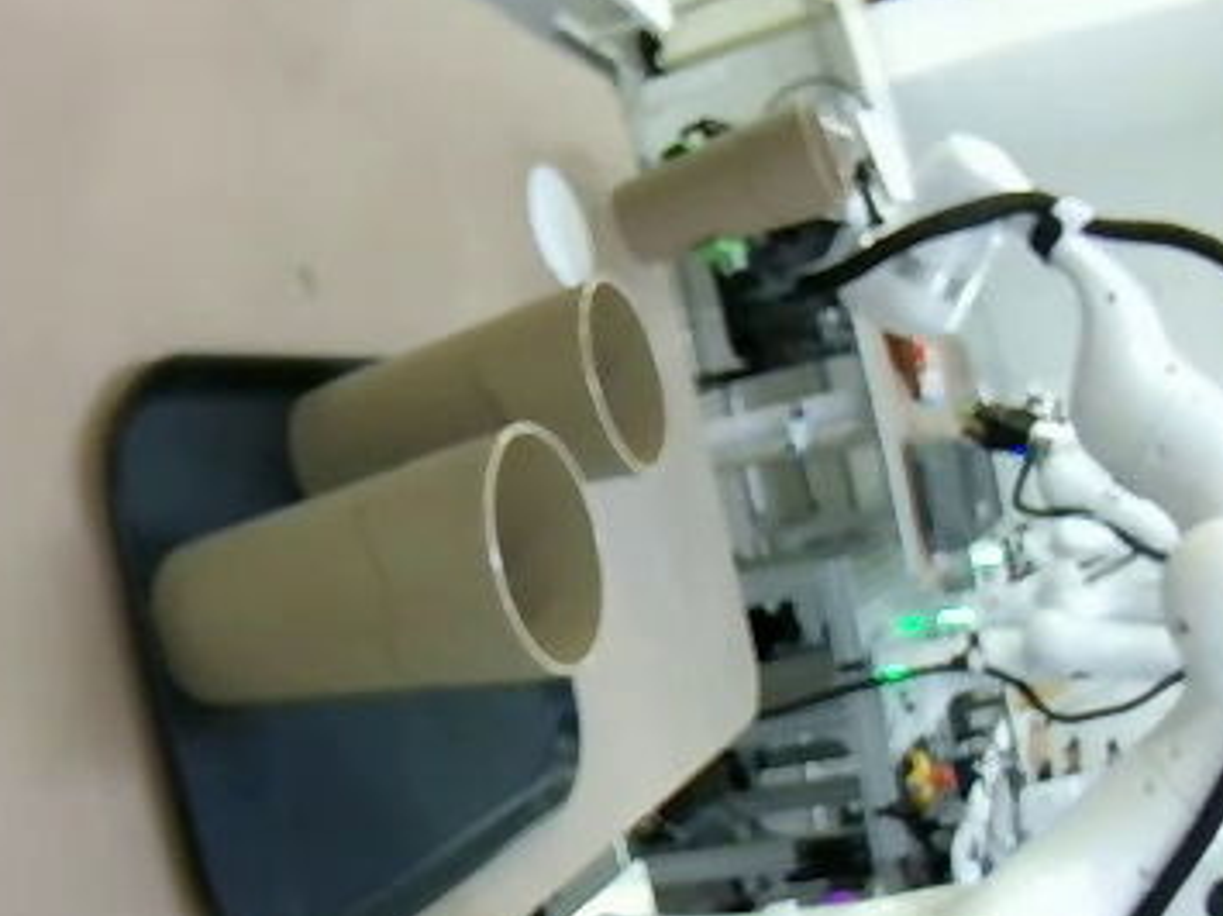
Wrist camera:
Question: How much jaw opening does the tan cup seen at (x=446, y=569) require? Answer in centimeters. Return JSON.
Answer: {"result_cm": 7.1}

